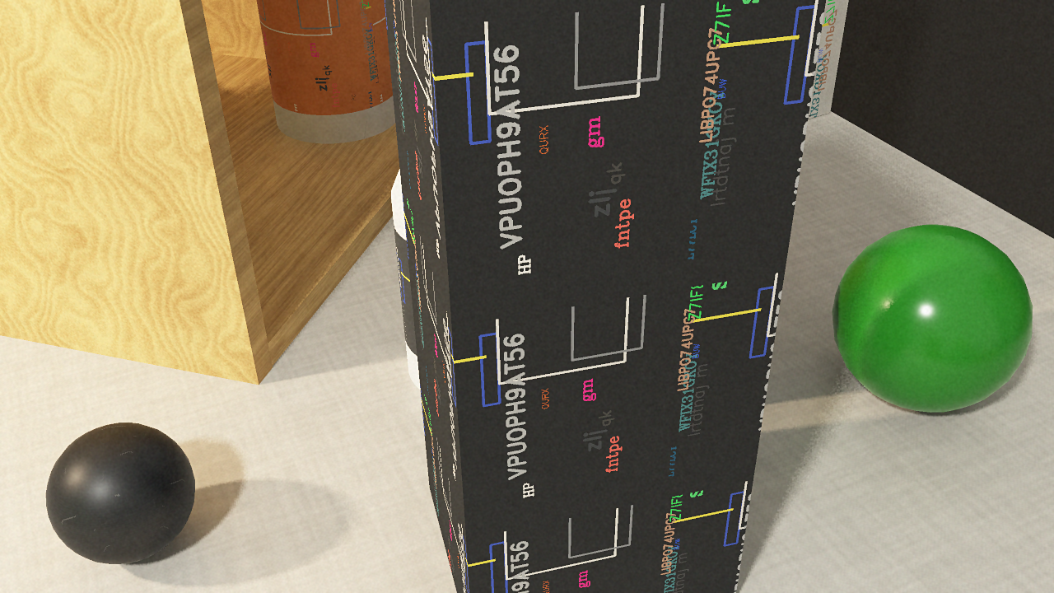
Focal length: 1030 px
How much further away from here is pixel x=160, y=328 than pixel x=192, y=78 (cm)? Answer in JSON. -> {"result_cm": 6.3}
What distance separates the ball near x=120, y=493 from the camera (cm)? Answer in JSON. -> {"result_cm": 27.8}
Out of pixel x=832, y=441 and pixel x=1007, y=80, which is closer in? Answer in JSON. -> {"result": "pixel x=832, y=441"}
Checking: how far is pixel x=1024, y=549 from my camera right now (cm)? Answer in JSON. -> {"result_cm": 30.0}
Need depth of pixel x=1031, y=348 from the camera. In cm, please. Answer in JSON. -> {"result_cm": 37.9}
